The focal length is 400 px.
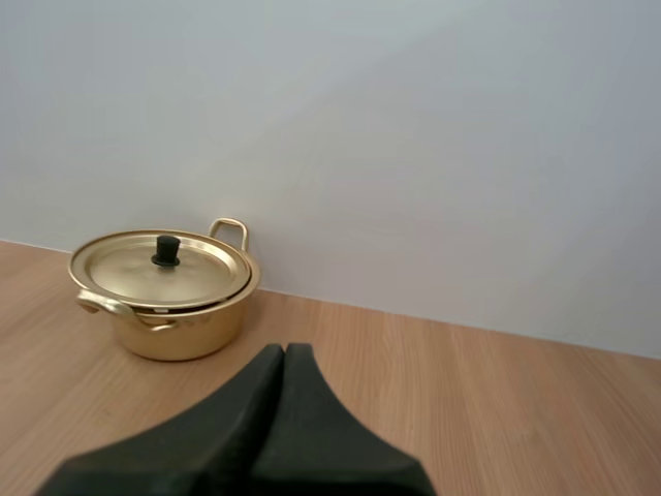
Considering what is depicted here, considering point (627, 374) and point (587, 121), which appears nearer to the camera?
point (587, 121)

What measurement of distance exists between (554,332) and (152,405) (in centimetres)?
46.1

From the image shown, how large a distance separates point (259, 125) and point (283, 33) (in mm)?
96

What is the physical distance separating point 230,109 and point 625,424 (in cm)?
51.7

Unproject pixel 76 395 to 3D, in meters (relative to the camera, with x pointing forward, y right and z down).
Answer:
(0.336, -0.217, 0.121)

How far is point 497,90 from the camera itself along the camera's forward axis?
1.296 feet

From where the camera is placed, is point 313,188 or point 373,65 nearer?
point 373,65

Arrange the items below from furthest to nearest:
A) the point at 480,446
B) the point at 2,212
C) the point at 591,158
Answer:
the point at 2,212 → the point at 591,158 → the point at 480,446

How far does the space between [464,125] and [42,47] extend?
46.7 cm

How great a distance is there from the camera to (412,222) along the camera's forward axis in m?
0.465

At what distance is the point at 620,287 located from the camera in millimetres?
463

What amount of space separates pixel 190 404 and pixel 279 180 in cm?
25.5

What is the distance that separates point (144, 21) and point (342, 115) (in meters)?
0.228

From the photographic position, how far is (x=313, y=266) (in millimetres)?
507

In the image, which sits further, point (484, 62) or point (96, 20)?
point (96, 20)

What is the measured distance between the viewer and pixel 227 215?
0.494m

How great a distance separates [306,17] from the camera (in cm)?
39.0

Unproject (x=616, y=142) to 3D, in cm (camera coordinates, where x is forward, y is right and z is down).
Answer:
(40.0, 28.6, -11.1)

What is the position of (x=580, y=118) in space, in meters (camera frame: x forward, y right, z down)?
(0.395, 0.247, -0.134)

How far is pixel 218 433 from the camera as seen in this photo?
0.062m

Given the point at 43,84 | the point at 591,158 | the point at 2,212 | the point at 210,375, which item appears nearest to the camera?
the point at 210,375

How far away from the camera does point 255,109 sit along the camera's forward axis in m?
0.435

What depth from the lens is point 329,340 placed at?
44.9cm
